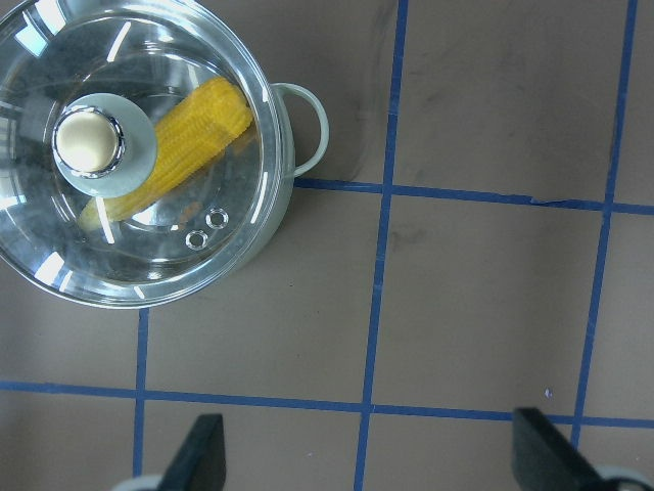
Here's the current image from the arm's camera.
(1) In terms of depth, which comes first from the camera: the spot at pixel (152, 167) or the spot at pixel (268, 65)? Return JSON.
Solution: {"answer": "spot at pixel (152, 167)"}
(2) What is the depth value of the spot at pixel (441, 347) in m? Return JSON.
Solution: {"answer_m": 0.514}
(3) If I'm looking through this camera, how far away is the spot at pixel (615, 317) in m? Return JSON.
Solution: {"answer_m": 0.518}
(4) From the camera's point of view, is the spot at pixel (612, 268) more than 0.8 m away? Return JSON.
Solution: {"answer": false}
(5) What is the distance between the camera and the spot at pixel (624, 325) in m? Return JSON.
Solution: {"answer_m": 0.519}
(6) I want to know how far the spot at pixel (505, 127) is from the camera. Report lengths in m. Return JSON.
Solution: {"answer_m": 0.491}
